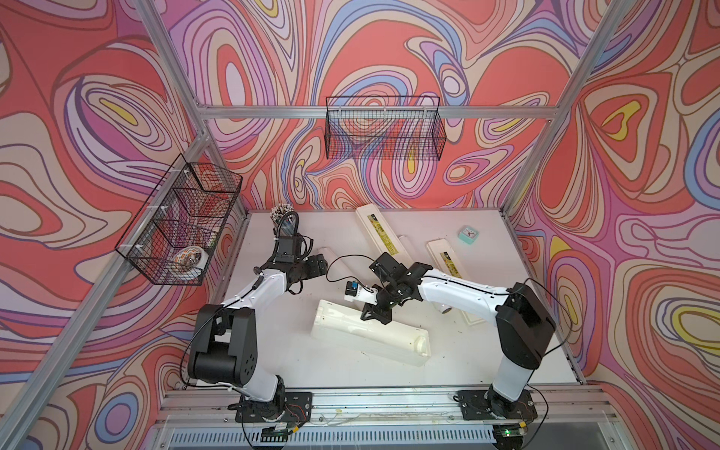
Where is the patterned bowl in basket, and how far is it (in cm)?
(196, 256), 74.0 cm
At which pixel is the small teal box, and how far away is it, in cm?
(468, 235), 111.2 cm
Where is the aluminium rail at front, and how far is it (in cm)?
(335, 410), 74.8 cm
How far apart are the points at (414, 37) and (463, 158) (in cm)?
46.8
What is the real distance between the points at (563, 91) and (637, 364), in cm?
80.1
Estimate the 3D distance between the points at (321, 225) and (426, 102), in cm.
63.4
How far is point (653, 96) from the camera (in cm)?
62.4
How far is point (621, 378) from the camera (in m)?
0.71
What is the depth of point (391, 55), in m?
0.81
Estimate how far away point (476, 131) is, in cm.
99.4
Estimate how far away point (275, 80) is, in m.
0.86
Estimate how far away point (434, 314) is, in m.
0.93
